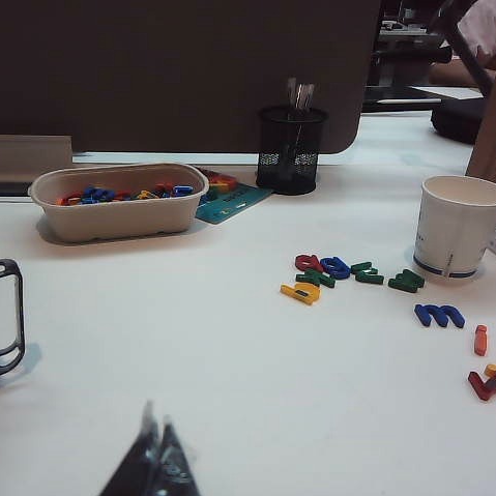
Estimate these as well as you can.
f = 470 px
The left-right offset of the white paper cup with respect to the end effector is 214mm right.
The gripper's remaining advance to be level with the white paper cup is 291mm.
